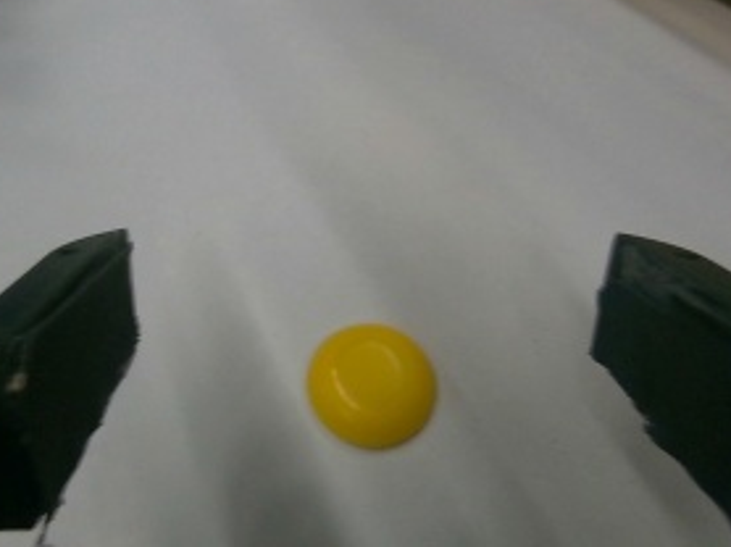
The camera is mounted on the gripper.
Depth of the disc from the viewer, in m?
In camera coordinates, the disc has a depth of 0.126 metres.

Width of the disc greater than 0.07 metres? True or false?
False

